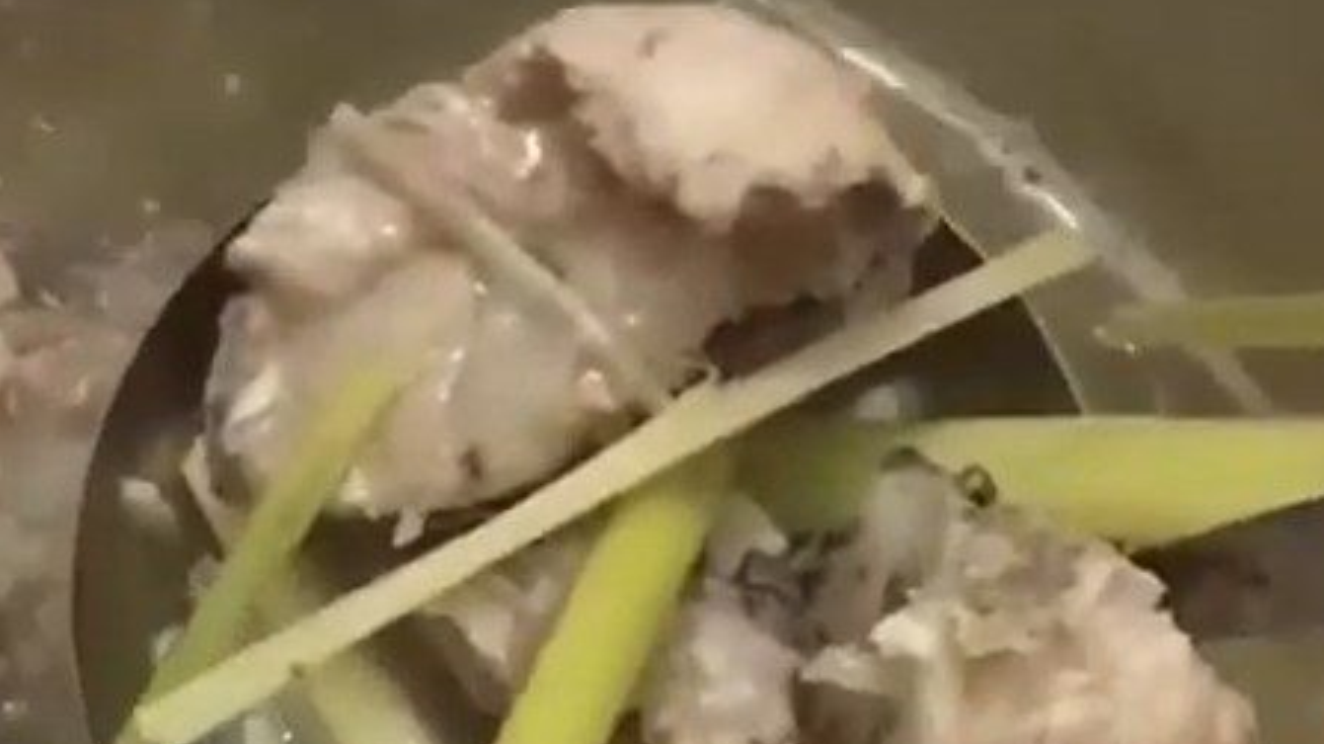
distance camera the point at [78, 558]
Answer: about 51.6 cm
For this photo, is the point at [1260, 114] or the lemongrass stalk at [596, 490] closer to the camera?
Answer: the lemongrass stalk at [596, 490]
Find the real distance, not the image one, between the pale cooked meat at [596, 200] and the lemongrass stalk at [596, 490].
Answer: about 3.1 cm
